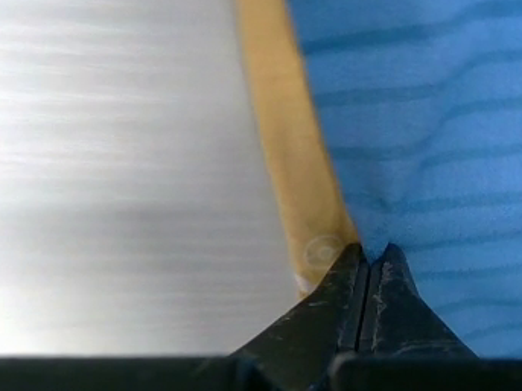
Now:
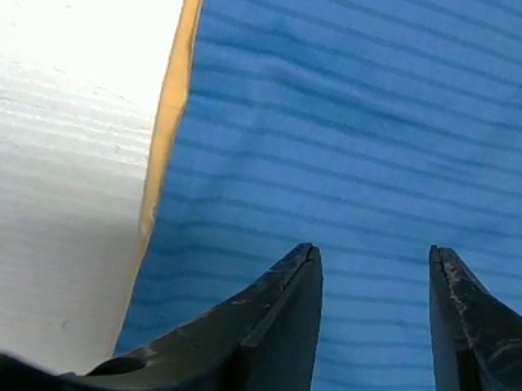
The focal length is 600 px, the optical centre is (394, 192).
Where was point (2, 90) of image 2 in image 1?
out of view
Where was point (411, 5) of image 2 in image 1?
out of view
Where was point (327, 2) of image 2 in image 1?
out of view
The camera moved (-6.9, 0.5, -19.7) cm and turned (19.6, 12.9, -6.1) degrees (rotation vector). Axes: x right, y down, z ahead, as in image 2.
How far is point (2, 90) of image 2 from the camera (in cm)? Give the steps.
In image 1: out of view, so can't triangulate
Estimated depth ~ 22.6 cm
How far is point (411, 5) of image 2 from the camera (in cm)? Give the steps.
In image 1: out of view, so can't triangulate
Estimated depth ~ 28.5 cm
